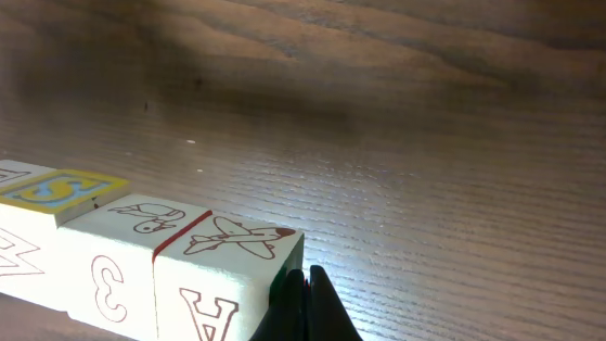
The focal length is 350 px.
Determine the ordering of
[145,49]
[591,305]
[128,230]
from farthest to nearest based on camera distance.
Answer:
[145,49] > [591,305] > [128,230]

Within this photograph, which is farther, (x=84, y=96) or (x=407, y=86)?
(x=84, y=96)

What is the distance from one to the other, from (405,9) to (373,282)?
5.56 inches

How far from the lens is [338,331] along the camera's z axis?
0.202 ft

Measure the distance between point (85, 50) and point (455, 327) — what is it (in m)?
0.27

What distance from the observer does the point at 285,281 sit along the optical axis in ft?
0.27

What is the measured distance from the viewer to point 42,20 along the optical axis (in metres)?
0.23

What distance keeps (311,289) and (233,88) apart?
0.484ft

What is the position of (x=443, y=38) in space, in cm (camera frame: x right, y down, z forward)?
(7.0, -6.5, 17.4)

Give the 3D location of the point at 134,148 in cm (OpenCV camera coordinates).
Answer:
(-10.4, -1.4, 21.4)

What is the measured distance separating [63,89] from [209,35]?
10.9cm

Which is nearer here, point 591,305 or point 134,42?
point 591,305

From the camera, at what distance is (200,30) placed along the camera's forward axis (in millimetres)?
203

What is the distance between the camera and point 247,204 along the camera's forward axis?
19.9 centimetres

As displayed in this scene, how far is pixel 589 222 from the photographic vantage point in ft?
0.53

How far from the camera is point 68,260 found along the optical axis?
0.09 m

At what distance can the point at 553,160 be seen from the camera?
0.542ft
